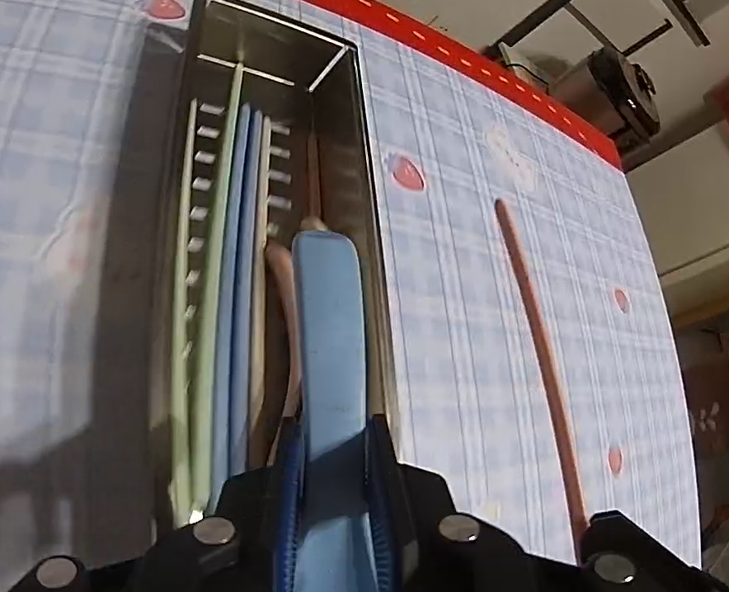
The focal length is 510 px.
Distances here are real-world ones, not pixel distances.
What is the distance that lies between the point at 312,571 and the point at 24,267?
15.5 centimetres

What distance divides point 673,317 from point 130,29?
88.36 inches

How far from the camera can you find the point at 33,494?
0.469 ft

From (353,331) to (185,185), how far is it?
98 millimetres

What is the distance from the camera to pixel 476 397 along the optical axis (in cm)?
28.7

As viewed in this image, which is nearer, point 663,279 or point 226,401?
point 226,401

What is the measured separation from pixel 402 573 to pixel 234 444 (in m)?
0.130

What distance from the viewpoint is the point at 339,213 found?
0.806 feet

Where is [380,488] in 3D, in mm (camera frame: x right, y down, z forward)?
(3, 38, 95)

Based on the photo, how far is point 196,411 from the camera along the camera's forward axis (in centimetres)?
18.7

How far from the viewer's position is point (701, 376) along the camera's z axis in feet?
3.001

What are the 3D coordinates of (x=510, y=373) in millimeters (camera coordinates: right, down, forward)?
(94, 49, 313)

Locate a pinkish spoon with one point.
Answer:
[286, 309]

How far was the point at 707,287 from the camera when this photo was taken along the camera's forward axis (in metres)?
1.619

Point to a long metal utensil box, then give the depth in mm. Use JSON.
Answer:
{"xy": [338, 145], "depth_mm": 257}

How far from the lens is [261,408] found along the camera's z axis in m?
0.203

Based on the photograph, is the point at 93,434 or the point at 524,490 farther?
the point at 524,490

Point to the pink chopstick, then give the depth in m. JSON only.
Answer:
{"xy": [538, 342], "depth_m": 0.339}

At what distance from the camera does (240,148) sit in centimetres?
24.3

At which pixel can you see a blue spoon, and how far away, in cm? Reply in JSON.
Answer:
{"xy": [331, 359], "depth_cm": 12.1}

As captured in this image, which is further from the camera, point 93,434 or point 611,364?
point 611,364
